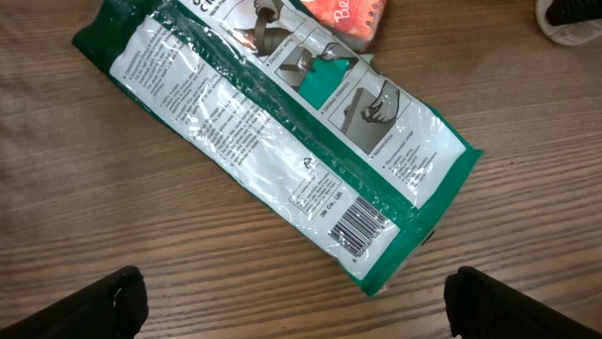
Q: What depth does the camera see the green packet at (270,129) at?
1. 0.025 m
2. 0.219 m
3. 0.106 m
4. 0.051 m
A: 2
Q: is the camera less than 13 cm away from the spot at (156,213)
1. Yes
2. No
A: 2
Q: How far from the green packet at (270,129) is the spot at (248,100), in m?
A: 0.024 m
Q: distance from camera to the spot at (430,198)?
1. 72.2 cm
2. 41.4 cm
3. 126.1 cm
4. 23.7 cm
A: 4
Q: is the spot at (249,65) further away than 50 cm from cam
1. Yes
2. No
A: 2
